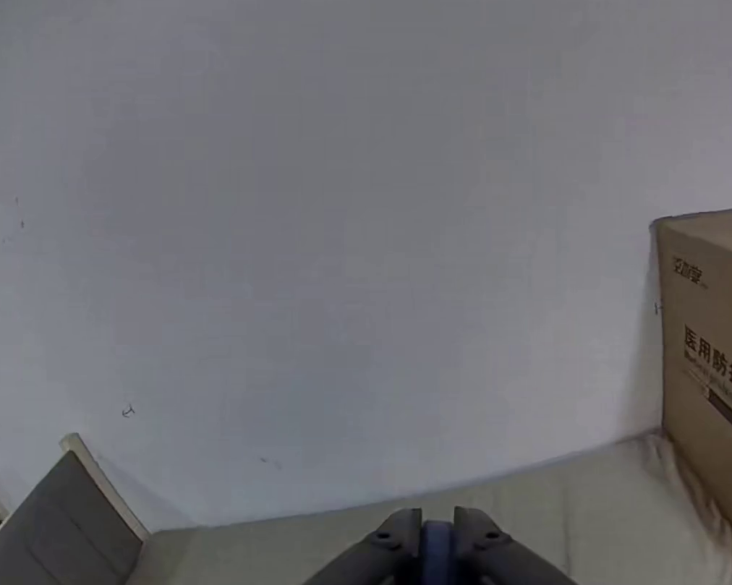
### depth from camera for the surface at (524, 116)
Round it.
25 inches

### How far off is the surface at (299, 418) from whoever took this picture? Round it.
34 inches

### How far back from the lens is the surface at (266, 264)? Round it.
30 inches

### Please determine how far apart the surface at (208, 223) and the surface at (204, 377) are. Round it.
13 inches

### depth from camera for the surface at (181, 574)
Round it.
32 inches

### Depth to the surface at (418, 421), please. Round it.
32 inches

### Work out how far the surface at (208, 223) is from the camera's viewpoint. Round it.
30 inches

